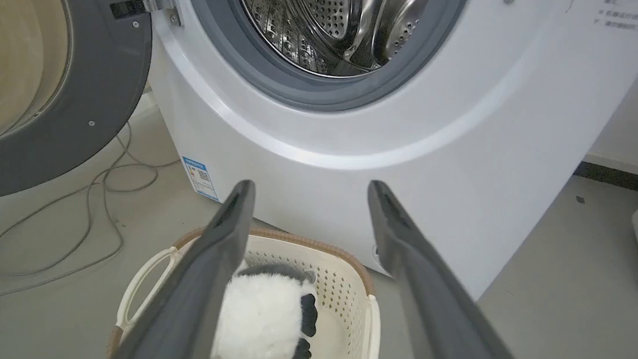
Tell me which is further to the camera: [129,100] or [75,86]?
[129,100]

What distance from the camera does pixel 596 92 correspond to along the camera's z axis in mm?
220

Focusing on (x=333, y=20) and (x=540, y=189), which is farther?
(x=333, y=20)

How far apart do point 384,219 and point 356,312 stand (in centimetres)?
35.1

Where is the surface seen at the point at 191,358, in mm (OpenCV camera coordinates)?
(-26, 37, 58)

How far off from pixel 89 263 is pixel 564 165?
0.757 m

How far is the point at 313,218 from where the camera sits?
0.504m

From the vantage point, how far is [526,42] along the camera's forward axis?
234 mm

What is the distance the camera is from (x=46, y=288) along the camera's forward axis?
0.523 m

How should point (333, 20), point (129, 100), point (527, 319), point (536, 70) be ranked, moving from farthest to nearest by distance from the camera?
1. point (333, 20)
2. point (527, 319)
3. point (129, 100)
4. point (536, 70)

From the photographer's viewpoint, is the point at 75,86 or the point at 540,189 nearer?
the point at 540,189

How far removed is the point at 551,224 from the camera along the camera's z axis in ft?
2.061

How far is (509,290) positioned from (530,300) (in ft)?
0.115

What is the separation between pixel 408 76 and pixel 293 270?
318 mm

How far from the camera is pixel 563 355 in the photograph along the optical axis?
1.443 ft

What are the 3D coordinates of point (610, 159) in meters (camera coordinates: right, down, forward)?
(0.687, -0.048, 0.669)

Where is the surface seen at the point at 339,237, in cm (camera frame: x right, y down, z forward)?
(3.6, 10.0, 49.8)

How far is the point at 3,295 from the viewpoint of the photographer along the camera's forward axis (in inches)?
19.95

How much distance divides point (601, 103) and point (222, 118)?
44.3 centimetres

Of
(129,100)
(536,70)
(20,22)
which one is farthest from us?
(129,100)

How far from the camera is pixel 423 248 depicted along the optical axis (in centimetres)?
8.0

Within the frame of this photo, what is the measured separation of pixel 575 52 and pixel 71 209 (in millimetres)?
961

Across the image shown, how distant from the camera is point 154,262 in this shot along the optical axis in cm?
37.7
